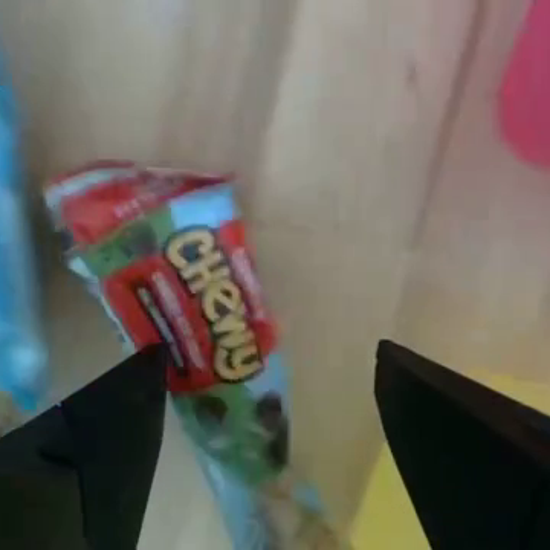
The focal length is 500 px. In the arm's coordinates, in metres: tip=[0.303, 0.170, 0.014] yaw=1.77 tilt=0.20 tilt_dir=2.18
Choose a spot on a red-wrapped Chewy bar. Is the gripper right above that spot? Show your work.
Red-wrapped Chewy bar: pixel (197, 327)
Spot straight below the gripper: (269, 361)
Gap right in the picture: about -0.016 m
Gap up in the picture: about 0.010 m
Picture right, in the arm's axes = (cos(yaw), sin(yaw)) = (cos(1.77), sin(1.77)) = (-0.198, 0.980)
Picture up, in the arm's axes = (-sin(yaw), cos(yaw)) = (-0.980, -0.198)
Move = gap right * picture right + gap up * picture up = -0.016 * (-0.198, 0.980) + 0.010 * (-0.980, -0.198) = (-0.007, -0.018) m
New position = tip + move = (0.303, 0.170) + (-0.007, -0.018) = (0.296, 0.152) m
Length of the move = sqrt((-0.007)^2 + (-0.018)^2) = 0.019 m
Lined up (within 0.02 m)? 0.019 < 0.02, so yes
